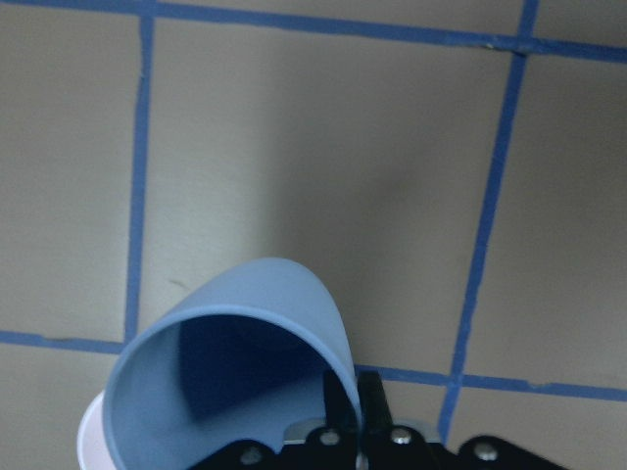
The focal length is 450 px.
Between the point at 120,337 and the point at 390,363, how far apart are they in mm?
198

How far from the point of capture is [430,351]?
329 millimetres

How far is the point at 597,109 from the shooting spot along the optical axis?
29.7 cm

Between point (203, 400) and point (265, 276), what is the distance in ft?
0.188

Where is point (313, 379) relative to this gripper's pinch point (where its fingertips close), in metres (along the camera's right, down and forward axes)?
(-0.014, 0.011, 0.055)

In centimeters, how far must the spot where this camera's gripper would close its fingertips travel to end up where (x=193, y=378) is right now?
7.1

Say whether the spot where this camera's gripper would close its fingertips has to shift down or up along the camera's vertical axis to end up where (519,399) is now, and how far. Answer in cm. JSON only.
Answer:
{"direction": "down", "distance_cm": 6.4}

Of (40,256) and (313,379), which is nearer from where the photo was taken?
(313,379)

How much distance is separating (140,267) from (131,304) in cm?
2.8

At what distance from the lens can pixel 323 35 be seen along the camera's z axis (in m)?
0.292

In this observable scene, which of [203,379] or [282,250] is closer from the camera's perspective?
[203,379]

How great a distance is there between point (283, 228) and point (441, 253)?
11.1 centimetres

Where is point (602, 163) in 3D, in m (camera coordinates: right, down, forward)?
(0.191, -0.048, 0.303)

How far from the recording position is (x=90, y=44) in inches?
11.59

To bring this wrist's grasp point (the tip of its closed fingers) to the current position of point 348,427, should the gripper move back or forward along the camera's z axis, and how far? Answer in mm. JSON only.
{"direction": "back", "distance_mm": 37}

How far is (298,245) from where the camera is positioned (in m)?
0.317

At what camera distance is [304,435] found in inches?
4.52

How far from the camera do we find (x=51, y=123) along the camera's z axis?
0.997 ft

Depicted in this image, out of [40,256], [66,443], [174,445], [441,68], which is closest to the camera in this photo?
[174,445]

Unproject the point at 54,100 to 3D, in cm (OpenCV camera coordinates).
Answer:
(-17.6, -8.9, 30.1)

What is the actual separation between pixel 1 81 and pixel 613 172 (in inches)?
16.30

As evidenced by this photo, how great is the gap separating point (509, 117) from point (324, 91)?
4.86 inches

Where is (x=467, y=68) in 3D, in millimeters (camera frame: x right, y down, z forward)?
(97, -108, 294)

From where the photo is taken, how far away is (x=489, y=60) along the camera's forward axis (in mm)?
293

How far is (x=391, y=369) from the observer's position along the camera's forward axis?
1.089 ft

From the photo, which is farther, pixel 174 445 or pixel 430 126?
pixel 430 126

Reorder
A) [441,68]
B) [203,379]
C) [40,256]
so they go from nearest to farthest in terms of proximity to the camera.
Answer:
[203,379] < [441,68] < [40,256]
